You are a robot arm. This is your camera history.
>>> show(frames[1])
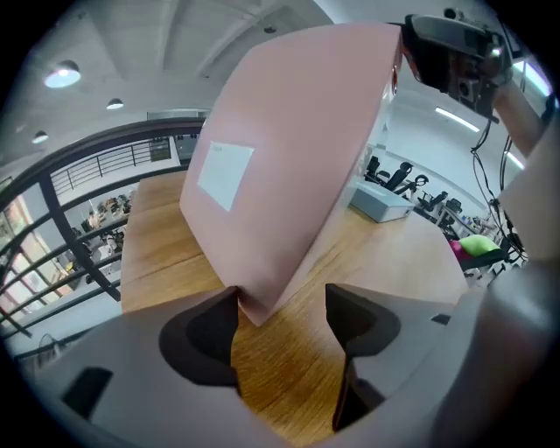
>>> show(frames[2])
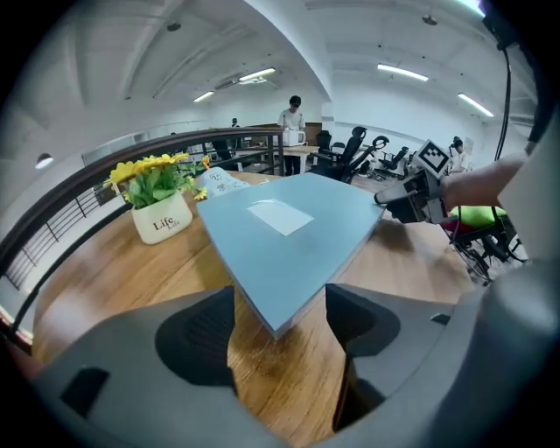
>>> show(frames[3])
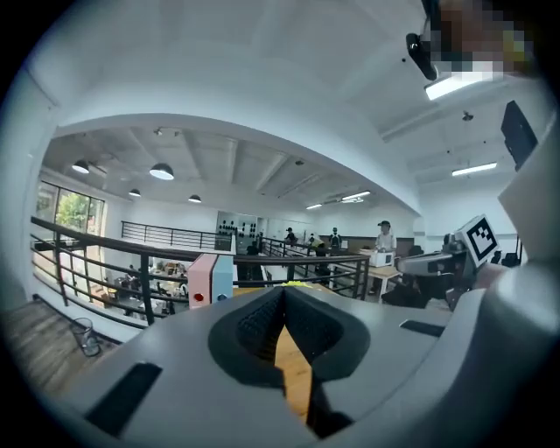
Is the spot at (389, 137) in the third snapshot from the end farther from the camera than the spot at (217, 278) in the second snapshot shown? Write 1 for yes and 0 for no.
1
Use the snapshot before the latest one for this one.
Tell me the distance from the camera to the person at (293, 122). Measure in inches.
82.4 inches.
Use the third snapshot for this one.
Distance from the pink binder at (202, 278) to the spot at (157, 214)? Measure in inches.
293.8 inches.
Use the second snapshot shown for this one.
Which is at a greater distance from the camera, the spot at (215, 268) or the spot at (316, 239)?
The spot at (215, 268).
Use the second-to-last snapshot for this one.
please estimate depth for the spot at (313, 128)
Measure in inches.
161.1 inches.
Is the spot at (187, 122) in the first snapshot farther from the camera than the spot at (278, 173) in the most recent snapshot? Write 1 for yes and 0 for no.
0
